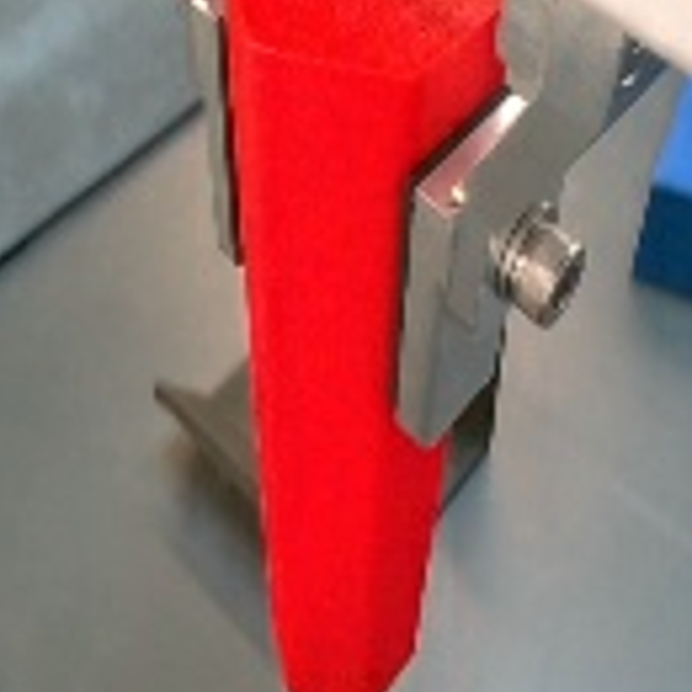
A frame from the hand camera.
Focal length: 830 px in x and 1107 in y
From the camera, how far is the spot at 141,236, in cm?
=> 49.4 cm
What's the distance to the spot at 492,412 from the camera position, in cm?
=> 38.5 cm
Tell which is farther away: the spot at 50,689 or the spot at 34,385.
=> The spot at 34,385
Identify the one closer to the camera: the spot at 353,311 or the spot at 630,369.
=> The spot at 353,311
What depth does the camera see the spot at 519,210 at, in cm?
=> 11.2 cm
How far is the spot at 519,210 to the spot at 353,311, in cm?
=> 3.0 cm
